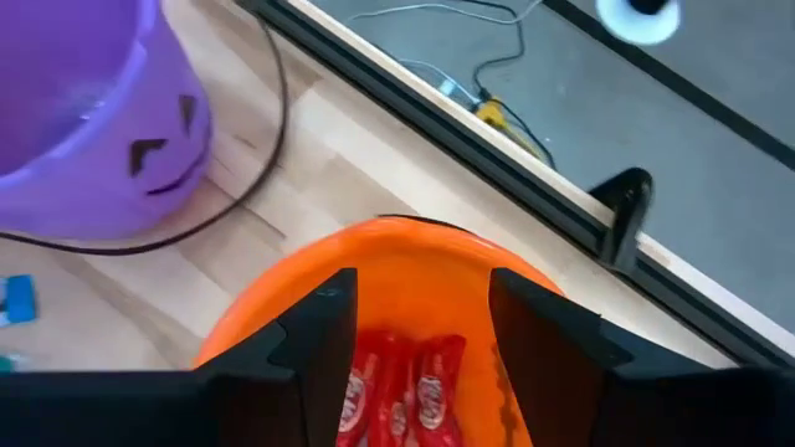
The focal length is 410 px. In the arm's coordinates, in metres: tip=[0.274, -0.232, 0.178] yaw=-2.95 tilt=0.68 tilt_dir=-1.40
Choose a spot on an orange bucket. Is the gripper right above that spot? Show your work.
Orange bucket: at (410, 268)
Spot straight below the gripper: (408, 326)
Offset right in the image ≈ -0.003 m
Offset up in the image ≈ 0.022 m
Image right, in the arm's axes = (cos(yaw), sin(yaw)) = (cos(-2.95), sin(-2.95)) = (-0.982, -0.190)
Image up, in the arm's axes = (-sin(yaw), cos(yaw)) = (0.190, -0.982)
Move = offset right * image right + offset up * image up = -0.003 * (-0.982, -0.190) + 0.022 * (0.190, -0.982) = (0.007, -0.021) m
New position = tip + move = (0.274, -0.232) + (0.007, -0.021) = (0.281, -0.253) m
Length of the move = sqrt(0.007^2 + (-0.021)^2) = 0.022 m
Lined up (within 0.02 m)? 0.022 >= 0.02, so no
